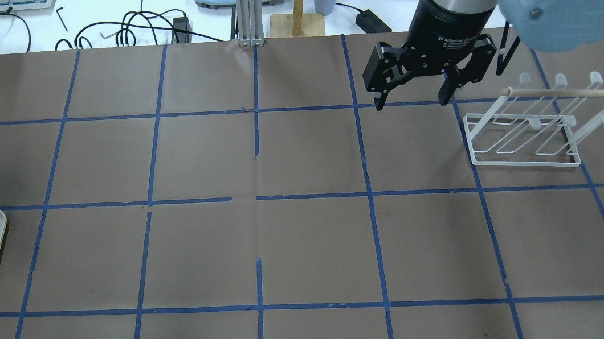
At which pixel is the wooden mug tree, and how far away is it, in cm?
(297, 23), 114.4 cm
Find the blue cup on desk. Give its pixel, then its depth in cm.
(323, 7), 117.9 cm
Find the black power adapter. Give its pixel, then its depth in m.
(367, 20), 1.162 m
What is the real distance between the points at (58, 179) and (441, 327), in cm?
88.2
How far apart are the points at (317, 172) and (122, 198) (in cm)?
44.5
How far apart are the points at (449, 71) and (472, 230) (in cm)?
45.5
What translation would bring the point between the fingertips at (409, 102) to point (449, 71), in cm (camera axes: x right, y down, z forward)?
1.9, -1.9, -7.6
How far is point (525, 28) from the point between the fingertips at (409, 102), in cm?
29.7
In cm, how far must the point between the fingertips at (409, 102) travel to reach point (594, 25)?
30.2
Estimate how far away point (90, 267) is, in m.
0.836
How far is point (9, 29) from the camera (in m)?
1.271
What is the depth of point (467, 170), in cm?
88.6
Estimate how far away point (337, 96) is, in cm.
98.7
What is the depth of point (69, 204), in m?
0.905
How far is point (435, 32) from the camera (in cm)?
42.8
